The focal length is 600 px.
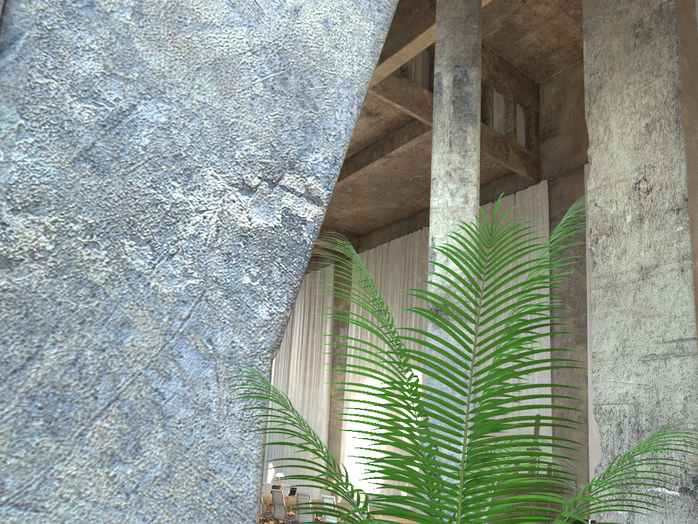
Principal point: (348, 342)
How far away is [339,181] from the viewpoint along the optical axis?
51.3 feet

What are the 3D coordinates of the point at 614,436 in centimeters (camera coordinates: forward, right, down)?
(356, 158, 55)

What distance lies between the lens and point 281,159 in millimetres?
1452

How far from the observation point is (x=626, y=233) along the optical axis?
372cm

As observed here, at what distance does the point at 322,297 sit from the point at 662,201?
1830 cm

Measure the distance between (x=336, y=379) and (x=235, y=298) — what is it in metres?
19.1

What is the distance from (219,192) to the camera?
134cm

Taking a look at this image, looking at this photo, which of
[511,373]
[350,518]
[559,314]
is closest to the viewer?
[511,373]

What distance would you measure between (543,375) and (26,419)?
44.9ft

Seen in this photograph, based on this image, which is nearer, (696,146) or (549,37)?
(696,146)

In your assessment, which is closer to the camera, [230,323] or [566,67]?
[230,323]

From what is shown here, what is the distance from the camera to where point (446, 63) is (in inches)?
168

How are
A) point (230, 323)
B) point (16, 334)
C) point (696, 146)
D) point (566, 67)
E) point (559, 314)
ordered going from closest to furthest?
point (16, 334) < point (230, 323) < point (696, 146) < point (559, 314) < point (566, 67)

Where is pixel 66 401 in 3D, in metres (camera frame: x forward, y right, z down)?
(1.09, -0.51, 0.11)

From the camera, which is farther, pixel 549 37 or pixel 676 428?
pixel 549 37

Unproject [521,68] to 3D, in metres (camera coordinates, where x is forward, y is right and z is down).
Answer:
(15.02, 4.33, -6.88)

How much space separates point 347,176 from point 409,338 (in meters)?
15.3

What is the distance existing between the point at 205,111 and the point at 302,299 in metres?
21.5

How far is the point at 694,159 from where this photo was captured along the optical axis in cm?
360

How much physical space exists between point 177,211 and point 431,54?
539 inches

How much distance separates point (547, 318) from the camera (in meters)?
0.60

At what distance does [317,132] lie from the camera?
153 cm

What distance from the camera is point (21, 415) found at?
3.41ft
